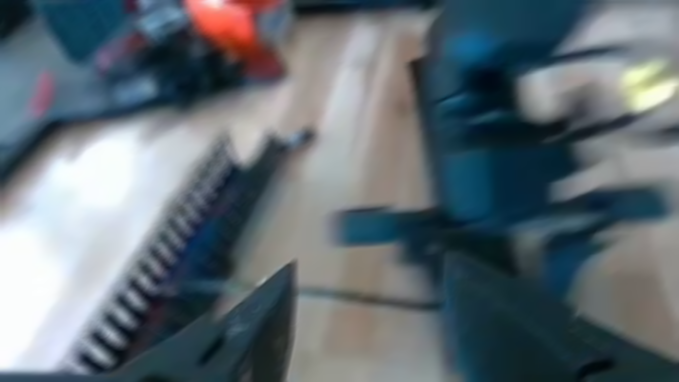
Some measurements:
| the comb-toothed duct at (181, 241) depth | 36 centimetres |
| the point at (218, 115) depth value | 54 centimetres |
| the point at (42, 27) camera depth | 358 centimetres |
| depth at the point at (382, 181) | 42 centimetres |
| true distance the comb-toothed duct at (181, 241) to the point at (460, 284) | 30 centimetres |
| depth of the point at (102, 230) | 43 centimetres |
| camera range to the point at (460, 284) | 10 centimetres |
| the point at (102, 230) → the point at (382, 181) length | 25 centimetres |
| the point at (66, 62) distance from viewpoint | 307 centimetres |
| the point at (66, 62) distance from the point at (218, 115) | 310 centimetres |
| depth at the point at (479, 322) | 9 centimetres |
